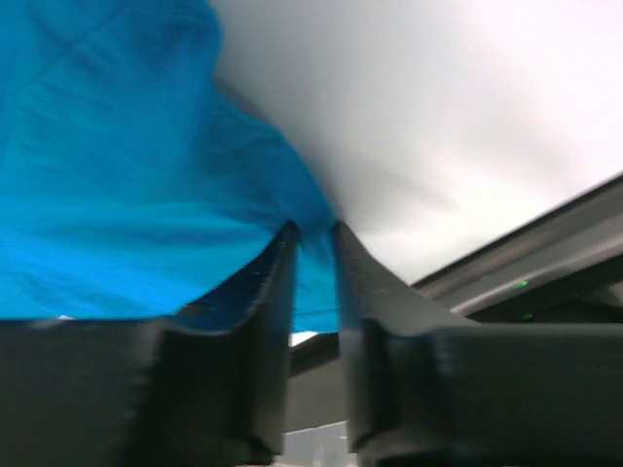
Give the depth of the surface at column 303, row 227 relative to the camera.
about 15 centimeters
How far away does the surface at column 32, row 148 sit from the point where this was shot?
about 14 centimeters
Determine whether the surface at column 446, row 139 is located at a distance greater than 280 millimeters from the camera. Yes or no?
no
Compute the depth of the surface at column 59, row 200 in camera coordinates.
about 15 centimeters
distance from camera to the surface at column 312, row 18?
about 11 centimeters
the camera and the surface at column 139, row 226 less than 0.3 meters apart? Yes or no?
yes
